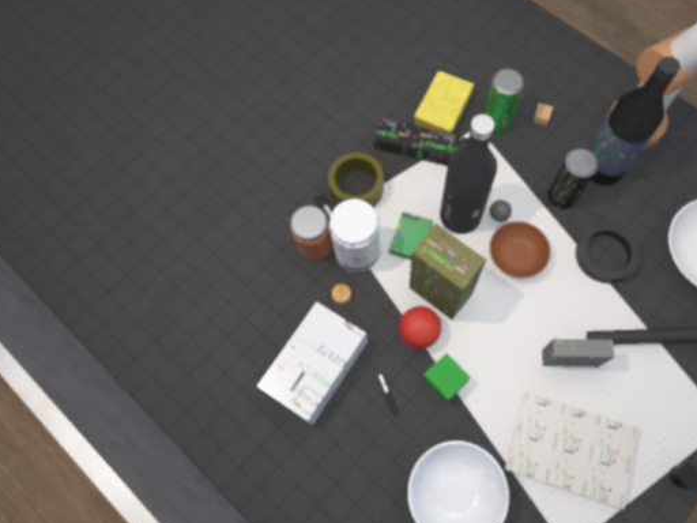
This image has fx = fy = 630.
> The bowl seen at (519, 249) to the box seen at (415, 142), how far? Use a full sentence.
In the real scene, the bowl seen at (519, 249) and the box seen at (415, 142) are separated by 269 millimeters, point to point.
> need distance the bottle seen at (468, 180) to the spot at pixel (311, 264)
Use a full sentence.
The bottle seen at (468, 180) and the spot at pixel (311, 264) sit about 330 millimeters from each other.
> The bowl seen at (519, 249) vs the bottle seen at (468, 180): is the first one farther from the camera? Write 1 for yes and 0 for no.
1
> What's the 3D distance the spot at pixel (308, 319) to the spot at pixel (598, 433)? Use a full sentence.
The vector from the spot at pixel (308, 319) to the spot at pixel (598, 433) has a length of 486 millimeters.
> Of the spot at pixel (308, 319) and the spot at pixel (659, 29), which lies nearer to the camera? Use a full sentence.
In the comparison between the spot at pixel (308, 319) and the spot at pixel (659, 29), the closer to the camera is the spot at pixel (308, 319).
